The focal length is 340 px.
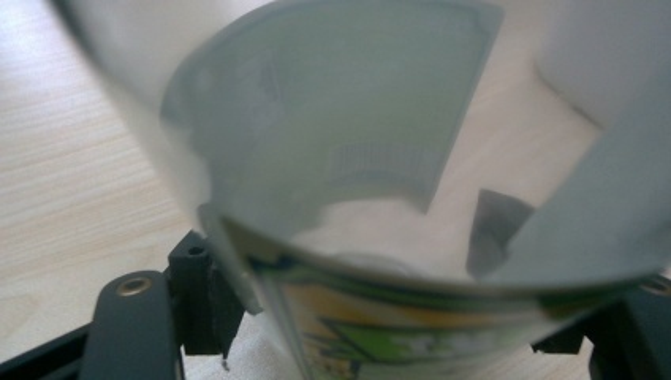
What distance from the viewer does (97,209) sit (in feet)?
0.509

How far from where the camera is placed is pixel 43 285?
0.133m

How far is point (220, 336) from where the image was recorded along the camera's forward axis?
70 mm

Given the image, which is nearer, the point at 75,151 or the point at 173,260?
the point at 173,260

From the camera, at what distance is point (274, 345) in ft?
0.330

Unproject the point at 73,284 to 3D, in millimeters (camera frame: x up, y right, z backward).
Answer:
(-37, -103, -134)

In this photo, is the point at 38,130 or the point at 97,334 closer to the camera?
the point at 97,334

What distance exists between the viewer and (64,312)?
12.7 cm

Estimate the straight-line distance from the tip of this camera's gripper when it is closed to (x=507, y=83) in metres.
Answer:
0.156

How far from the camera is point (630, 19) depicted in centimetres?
17.0

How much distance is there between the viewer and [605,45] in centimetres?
18.1

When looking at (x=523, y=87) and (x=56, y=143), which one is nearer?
(x=56, y=143)

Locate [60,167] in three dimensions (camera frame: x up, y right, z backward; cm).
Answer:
(1.2, -13.8, -17.1)

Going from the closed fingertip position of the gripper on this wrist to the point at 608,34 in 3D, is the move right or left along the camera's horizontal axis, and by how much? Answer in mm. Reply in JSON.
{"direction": "right", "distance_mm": 133}

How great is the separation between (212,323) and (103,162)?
0.145 metres

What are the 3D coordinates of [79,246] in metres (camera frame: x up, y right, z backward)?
(-0.024, -0.108, -0.144)

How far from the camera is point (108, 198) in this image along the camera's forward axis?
159mm

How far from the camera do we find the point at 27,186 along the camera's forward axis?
16.3 centimetres

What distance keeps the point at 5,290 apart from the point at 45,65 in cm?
16.3

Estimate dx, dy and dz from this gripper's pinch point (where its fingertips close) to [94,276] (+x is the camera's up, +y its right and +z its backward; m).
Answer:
(-0.027, -0.106, -0.022)

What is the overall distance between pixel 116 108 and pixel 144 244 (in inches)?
4.06

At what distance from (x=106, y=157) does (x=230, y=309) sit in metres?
0.143

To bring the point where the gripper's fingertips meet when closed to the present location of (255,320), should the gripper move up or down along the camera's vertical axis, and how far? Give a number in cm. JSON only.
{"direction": "down", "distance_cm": 3.1}

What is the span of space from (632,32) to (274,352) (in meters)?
0.221

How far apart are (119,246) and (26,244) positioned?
4.0cm

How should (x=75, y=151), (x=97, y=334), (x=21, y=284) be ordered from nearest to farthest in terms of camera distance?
(x=97, y=334), (x=21, y=284), (x=75, y=151)

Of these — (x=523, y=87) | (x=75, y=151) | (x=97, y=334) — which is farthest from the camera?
(x=523, y=87)
